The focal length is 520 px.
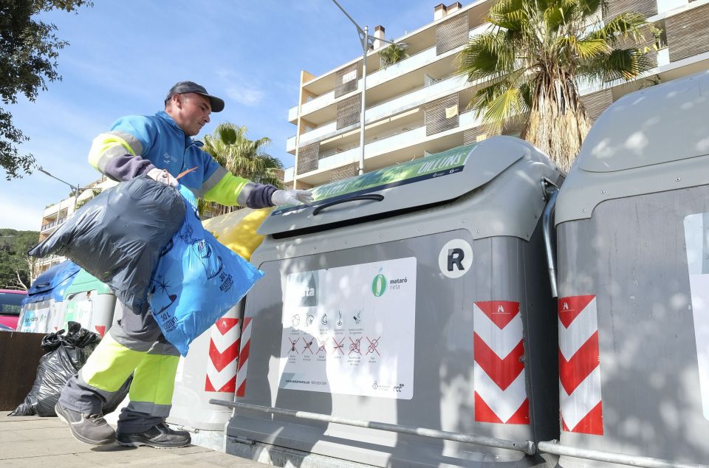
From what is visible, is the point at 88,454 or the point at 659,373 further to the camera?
the point at 88,454

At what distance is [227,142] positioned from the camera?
20.7m

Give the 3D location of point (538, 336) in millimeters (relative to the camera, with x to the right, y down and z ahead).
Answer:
(813, 454, 2297)

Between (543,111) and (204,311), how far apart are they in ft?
28.5

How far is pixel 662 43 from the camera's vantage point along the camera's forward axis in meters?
20.2

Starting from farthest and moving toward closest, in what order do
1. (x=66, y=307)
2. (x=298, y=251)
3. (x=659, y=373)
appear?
(x=66, y=307) → (x=298, y=251) → (x=659, y=373)

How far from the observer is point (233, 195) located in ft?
11.6

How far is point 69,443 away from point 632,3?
24552 mm

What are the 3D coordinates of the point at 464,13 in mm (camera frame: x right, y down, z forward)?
(5719, -11495, 27156)

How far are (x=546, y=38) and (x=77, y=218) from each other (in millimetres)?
9443

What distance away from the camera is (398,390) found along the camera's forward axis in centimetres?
245

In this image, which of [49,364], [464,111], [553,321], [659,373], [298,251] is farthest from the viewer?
[464,111]

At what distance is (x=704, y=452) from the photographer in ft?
5.47

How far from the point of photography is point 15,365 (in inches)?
178

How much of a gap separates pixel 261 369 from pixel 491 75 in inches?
359

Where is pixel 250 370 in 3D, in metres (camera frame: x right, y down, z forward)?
(-0.64, 0.84, 3.19)

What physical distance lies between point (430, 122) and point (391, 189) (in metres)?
25.3

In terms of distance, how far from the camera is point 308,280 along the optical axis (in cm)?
307

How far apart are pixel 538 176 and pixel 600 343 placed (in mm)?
974

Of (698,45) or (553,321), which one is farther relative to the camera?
(698,45)

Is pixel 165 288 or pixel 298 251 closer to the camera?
pixel 165 288

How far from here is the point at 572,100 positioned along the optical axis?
378 inches

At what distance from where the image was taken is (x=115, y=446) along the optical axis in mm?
2598
